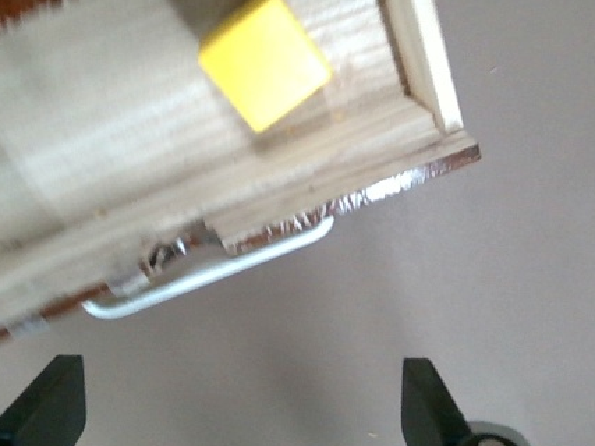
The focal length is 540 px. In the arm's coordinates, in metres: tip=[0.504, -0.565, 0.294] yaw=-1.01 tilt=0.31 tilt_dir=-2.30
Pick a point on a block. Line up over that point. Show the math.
Block: pixel (264, 62)
Where the gripper would land: (234, 194)
Offset right in the picture ≈ 0.018 m
Offset up in the picture ≈ 0.075 m
Picture right, in the arm's axes = (cos(yaw), sin(yaw)) = (cos(-1.01), sin(-1.01)) = (0.532, -0.847)
Picture up, in the arm's axes = (-sin(yaw), cos(yaw)) = (0.847, 0.532)
Move = offset right × picture right + offset up × picture up = 0.018 × (0.532, -0.847) + 0.075 × (0.847, 0.532) = (0.073, 0.025) m
Target = tip + move = (0.504, -0.565) + (0.073, 0.025) = (0.577, -0.540) m
Distance to move = √(0.073² + 0.025²) = 0.077 m
Lined up already (within 0.02 m)? 0.077 ≥ 0.02, so no
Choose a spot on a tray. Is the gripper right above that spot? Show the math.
Tray: pixel (36, 134)
Where the gripper would land: (234, 194)
Offset right in the picture ≈ -0.112 m
Offset up in the picture ≈ 0.030 m
Picture right, in the arm's axes = (cos(yaw), sin(yaw)) = (cos(-1.01), sin(-1.01)) = (0.532, -0.847)
Picture up, in the arm's axes = (-sin(yaw), cos(yaw)) = (0.847, 0.532)
Move = offset right × picture right + offset up × picture up = -0.112 × (0.532, -0.847) + 0.030 × (0.847, 0.532) = (-0.034, 0.111) m
Target = tip + move = (0.504, -0.565) + (-0.034, 0.111) = (0.470, -0.454) m
Distance to move = √((-0.034)² + 0.111²) = 0.116 m
Lined up (within 0.02 m)? 0.116 ≥ 0.02, so no
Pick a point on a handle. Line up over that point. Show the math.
Handle: pixel (211, 273)
Where the gripper would land: (234, 194)
Offset right in the picture ≈ -0.016 m
Offset up in the picture ≈ -0.054 m
Picture right, in the arm's axes = (cos(yaw), sin(yaw)) = (cos(-1.01), sin(-1.01)) = (0.532, -0.847)
Picture up, in the arm's axes = (-sin(yaw), cos(yaw)) = (0.847, 0.532)
Move = offset right × picture right + offset up × picture up = -0.016 × (0.532, -0.847) + (-0.054) × (0.847, 0.532) = (-0.054, -0.015) m
Target = tip + move = (0.504, -0.565) + (-0.054, -0.015) = (0.450, -0.580) m
Distance to move = √((-0.054)² + (-0.015)²) = 0.056 m
Lined up already (within 0.02 m)? 0.056 ≥ 0.02, so no
